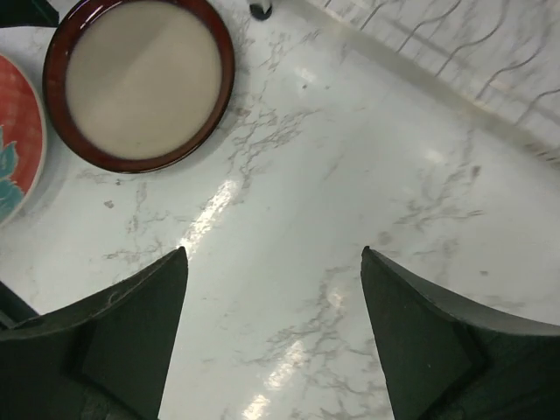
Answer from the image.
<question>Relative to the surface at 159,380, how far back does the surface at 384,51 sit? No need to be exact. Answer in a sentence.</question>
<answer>The front-to-back separation from the surface at 159,380 back to the surface at 384,51 is 226 millimeters.</answer>
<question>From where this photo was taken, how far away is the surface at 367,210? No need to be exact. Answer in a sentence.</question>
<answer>The range from the camera to the surface at 367,210 is 333 millimeters.</answer>
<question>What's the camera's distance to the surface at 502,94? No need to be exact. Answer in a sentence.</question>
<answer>Relative to the camera, the surface at 502,94 sits at a depth of 327 millimeters.</answer>
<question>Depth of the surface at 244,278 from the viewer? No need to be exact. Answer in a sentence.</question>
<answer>Seen from the camera, the surface at 244,278 lies at a depth of 341 millimeters.</answer>
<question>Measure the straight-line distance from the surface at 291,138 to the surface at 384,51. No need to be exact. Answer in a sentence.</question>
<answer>Taking depth into account, the surface at 291,138 and the surface at 384,51 are 128 millimeters apart.</answer>
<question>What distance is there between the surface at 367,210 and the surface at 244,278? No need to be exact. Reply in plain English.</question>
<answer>Straight-line distance, the surface at 367,210 to the surface at 244,278: 138 millimeters.</answer>
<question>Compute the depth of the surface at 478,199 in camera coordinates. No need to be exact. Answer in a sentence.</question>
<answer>Along the camera's viewing axis, the surface at 478,199 is 324 millimeters out.</answer>
